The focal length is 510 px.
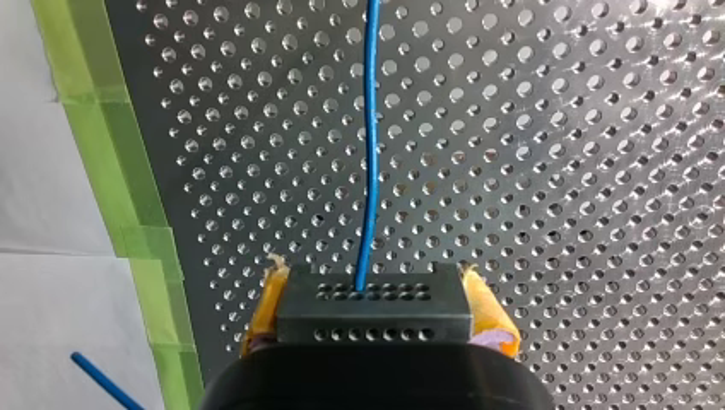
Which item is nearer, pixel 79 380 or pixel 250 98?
pixel 250 98

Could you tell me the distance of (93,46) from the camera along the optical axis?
0.334 m

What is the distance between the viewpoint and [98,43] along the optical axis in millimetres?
332

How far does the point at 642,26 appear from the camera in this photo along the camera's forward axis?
0.289 metres

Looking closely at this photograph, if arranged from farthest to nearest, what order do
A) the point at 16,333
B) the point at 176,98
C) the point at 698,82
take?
the point at 16,333, the point at 176,98, the point at 698,82

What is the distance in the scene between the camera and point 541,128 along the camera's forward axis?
319mm

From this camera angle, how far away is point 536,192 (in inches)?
13.26

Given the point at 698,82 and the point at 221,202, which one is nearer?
the point at 698,82

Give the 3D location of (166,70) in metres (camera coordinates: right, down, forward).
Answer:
(-0.128, -0.096, 0.334)

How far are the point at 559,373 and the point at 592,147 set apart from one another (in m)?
0.177

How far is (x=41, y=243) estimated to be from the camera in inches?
15.93

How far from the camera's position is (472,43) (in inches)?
12.07

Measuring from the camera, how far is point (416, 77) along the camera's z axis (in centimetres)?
31.6

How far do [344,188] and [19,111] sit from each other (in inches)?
9.18

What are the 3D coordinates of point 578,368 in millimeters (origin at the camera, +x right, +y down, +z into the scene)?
(161, 112, 389)

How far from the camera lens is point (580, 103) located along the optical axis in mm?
312

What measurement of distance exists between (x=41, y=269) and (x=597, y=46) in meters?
0.434

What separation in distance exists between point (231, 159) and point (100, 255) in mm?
142

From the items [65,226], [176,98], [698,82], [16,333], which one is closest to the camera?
[698,82]

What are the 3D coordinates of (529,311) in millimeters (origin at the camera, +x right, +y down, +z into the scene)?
(119, 67, 374)

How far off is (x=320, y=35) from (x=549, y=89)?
14.2 cm

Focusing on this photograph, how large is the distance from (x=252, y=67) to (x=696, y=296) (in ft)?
1.096

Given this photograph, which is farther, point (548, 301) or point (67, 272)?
point (67, 272)
